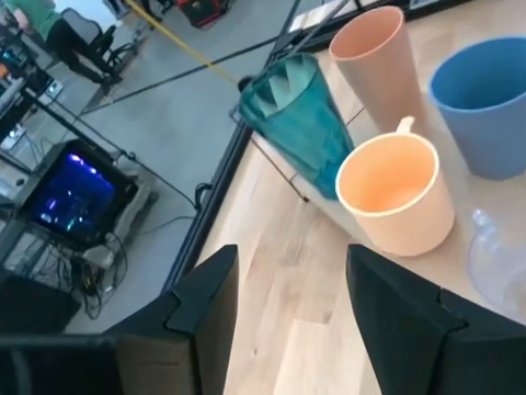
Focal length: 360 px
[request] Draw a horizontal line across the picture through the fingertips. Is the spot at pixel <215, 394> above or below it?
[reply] Below
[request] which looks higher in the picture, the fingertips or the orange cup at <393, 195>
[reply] The orange cup at <393, 195>
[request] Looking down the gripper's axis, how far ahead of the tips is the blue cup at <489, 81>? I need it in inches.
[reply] 9.0 in
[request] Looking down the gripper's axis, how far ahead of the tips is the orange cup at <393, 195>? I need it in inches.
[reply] 9.1 in
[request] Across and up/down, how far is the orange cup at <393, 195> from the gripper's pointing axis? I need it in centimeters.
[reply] Right by 11.9 cm and down by 5.8 cm
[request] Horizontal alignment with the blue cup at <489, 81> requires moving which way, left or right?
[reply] Right
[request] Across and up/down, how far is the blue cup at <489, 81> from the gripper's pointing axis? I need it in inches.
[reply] Right by 7.4 in and up by 1.9 in
